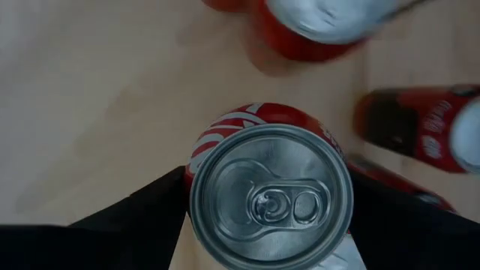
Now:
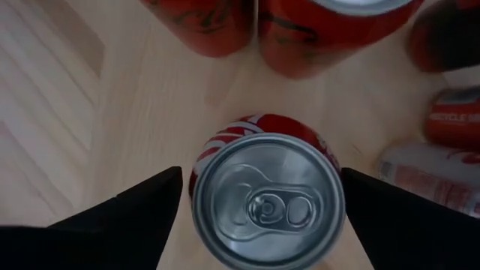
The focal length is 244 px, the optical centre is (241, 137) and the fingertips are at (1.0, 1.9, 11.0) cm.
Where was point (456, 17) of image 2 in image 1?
[388, 105]
